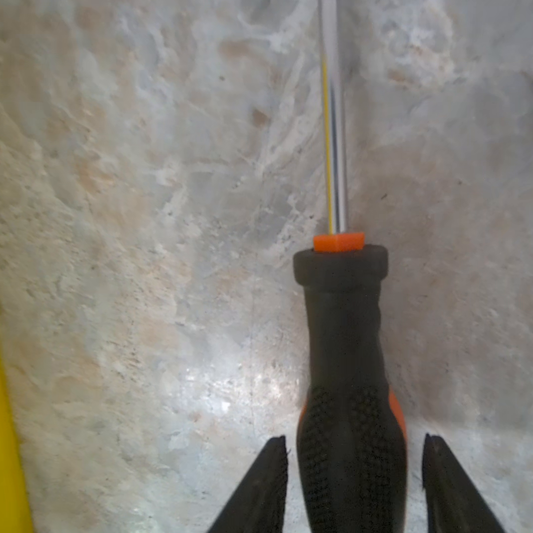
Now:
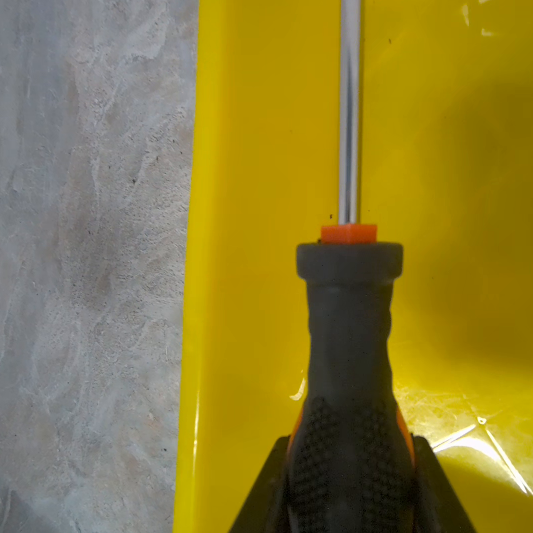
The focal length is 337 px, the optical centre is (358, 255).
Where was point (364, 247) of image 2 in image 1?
moved
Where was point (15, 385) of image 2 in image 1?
out of view
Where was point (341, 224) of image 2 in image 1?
moved
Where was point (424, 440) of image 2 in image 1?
moved
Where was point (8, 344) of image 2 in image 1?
out of view
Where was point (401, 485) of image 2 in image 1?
on the gripper
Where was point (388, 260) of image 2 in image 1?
moved
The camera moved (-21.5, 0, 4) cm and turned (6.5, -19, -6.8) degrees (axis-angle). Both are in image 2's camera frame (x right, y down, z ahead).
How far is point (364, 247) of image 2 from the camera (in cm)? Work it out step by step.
In image 1: it moved, so can't triangulate
Estimated depth ~ 7.3 cm
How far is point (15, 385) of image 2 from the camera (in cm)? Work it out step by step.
In image 1: out of view, so can't triangulate
Estimated depth ~ 30.9 cm
